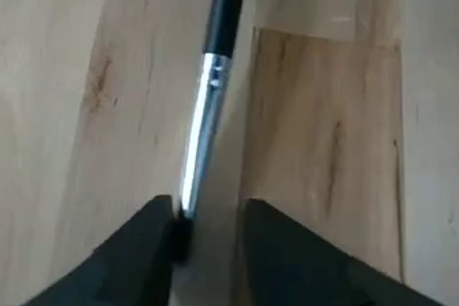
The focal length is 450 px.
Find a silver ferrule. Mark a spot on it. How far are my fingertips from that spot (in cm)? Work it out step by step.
Where the fingertips would meet: pixel (216, 220), depth ≈ 11.0 cm
Silver ferrule: pixel (217, 63), depth ≈ 10.7 cm
Forward = object depth - fingertip depth = 10.7 - 11.0 = -0.3 cm
Right of the fingertips ≈ 0.0 cm
Down from the fingertips ≈ -3.8 cm
Distance = √(forward² + right² + down²) = √((-0.3)² + 0.0² + (-3.8)²) = 3.8 cm
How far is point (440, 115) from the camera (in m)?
0.123
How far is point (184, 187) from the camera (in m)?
0.109
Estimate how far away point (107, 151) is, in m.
0.114
